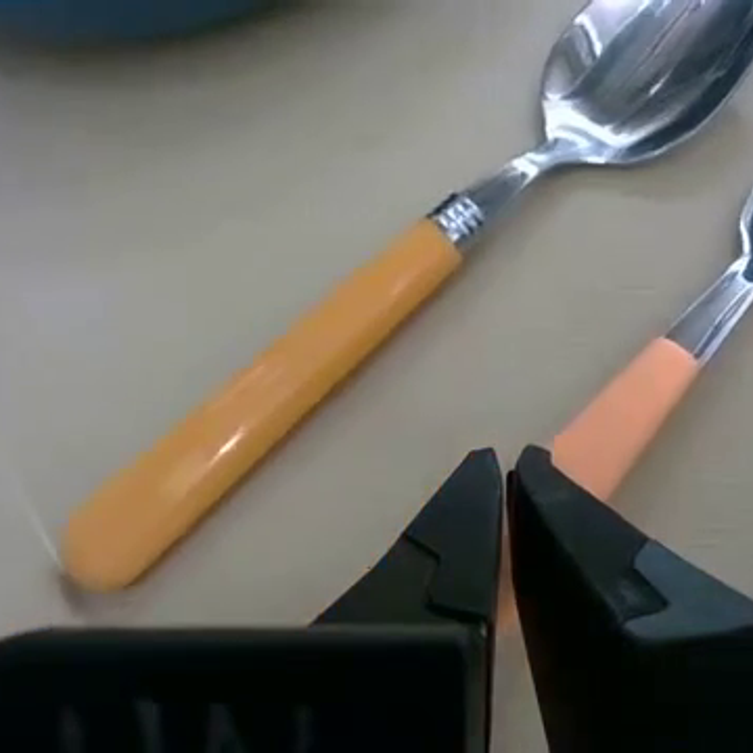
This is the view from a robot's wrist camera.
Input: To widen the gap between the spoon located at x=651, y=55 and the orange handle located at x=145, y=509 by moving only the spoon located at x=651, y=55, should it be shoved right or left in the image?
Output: right
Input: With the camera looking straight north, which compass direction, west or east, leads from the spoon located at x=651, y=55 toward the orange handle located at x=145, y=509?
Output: west
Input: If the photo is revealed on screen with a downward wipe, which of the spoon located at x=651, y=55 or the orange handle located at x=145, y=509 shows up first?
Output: the spoon
